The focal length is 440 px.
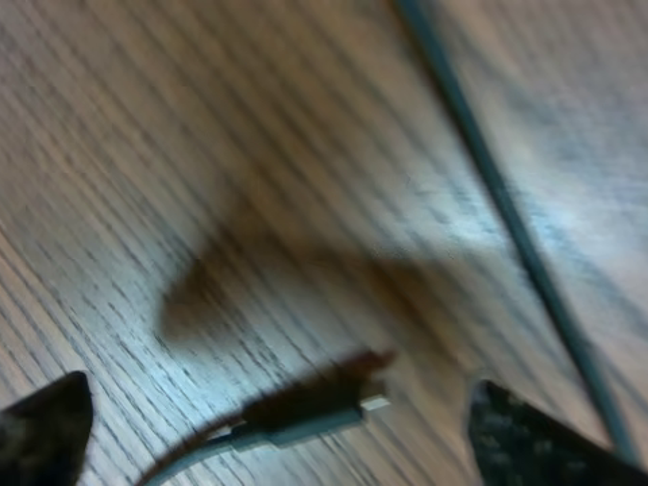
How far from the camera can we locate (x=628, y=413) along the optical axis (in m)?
0.107

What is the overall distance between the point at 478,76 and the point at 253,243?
6.0 centimetres

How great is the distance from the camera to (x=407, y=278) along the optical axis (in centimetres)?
10.3

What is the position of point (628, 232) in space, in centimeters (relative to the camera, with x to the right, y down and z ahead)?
(6.4, -0.2, 9.8)

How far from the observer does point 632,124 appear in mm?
93

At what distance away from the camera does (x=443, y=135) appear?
96 millimetres

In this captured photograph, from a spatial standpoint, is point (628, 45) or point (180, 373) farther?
point (180, 373)

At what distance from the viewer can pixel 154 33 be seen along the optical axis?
0.307ft

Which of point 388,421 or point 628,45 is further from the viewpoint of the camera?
point 388,421

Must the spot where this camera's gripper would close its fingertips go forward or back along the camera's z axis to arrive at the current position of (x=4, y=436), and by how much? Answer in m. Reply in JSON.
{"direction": "back", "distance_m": 0.033}

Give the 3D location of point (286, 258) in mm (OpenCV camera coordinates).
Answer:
(-9, 4, 103)

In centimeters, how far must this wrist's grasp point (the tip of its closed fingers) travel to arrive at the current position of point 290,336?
1.7

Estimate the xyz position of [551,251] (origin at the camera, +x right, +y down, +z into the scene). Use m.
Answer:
(0.049, 0.002, 0.100)

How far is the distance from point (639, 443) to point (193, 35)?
0.138 meters

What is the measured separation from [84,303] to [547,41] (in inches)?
4.78

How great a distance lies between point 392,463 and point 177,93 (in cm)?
10.5

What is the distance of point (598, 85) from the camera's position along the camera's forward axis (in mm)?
92

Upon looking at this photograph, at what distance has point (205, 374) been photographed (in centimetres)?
11.1

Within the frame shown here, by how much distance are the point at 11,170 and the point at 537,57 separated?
122 millimetres

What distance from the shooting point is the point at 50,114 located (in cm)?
9.9

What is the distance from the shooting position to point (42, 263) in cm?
10.7

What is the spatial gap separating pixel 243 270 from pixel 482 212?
0.183ft

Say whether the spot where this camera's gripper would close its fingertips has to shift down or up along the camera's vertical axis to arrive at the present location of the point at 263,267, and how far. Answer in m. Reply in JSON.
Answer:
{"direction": "up", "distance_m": 0.028}

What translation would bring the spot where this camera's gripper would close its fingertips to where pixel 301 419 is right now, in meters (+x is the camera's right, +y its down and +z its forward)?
(0.004, 0.008, 0.010)
